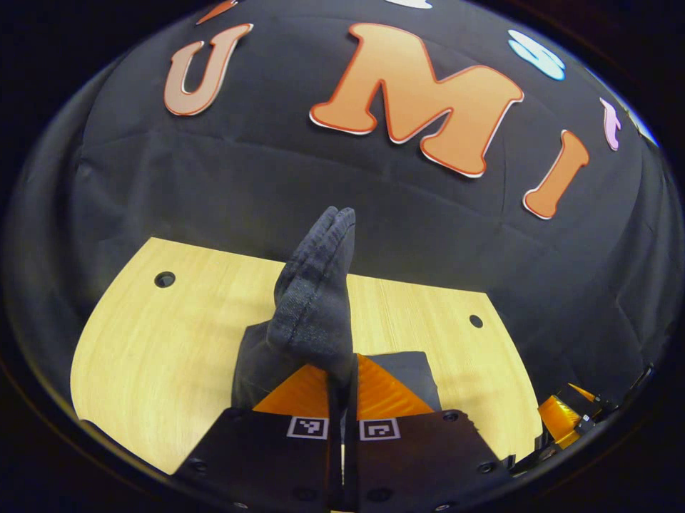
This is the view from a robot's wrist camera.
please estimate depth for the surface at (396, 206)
The depth is 46.8 cm.
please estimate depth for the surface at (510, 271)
The depth is 55.2 cm.
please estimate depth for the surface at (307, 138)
The depth is 36.7 cm.
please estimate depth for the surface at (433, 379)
The depth is 38.1 cm.
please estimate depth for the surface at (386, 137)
The depth is 36.9 cm.
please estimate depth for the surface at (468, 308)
The depth is 60.6 cm.
